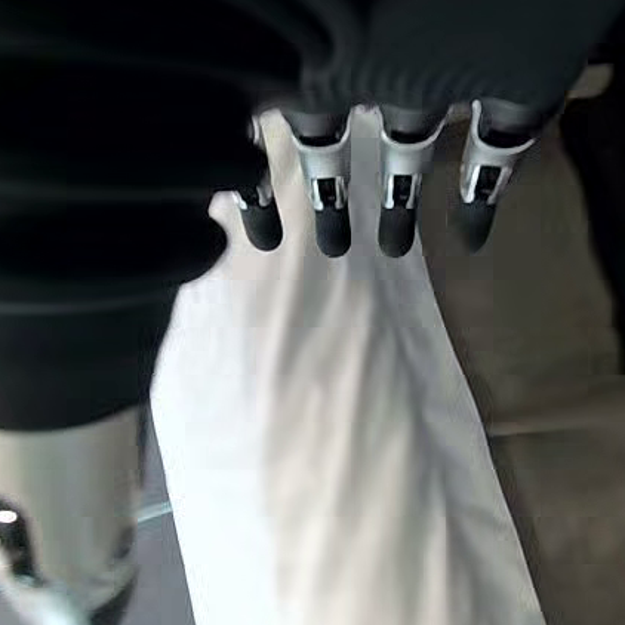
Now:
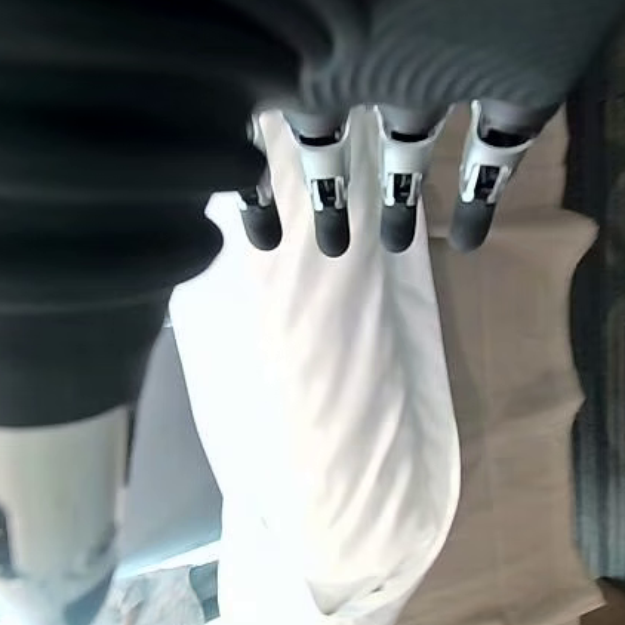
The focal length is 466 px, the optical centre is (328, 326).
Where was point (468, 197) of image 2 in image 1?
on the gripper
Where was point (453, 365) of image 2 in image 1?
[541, 601]
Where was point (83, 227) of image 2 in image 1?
on the gripper
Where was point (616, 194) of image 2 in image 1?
out of view
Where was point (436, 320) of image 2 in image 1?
[509, 552]
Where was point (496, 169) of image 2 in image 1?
on the gripper
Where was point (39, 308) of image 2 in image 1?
on the gripper
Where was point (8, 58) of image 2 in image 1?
on the gripper
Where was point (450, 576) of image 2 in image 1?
out of view
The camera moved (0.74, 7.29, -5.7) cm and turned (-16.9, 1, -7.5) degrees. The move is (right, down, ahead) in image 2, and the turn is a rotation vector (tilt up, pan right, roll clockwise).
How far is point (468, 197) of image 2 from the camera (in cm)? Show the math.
Same point in image 1: it moves with the camera, so can't triangulate
Depth by eye ≈ 13.6 cm
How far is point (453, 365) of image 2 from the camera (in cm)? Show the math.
Same point in image 1: (541, 601)
Lens distortion: small
With the camera's turn undone = (541, 601) rotated by (16.9, -1, 7.5) degrees = (482, 459)
Parallax in y = 459 - 365 = 94 px
Pixels from centre = 459 - 326 = 133 px
Depth = (focal length · move down - pixels from centre · move ahead) / parallax = (466 · 7.29 - 133 · (-5.7)) / 94 = (3397.14 - (-758.1)) / 94 = 4155.24 / 94 = 44.2 cm
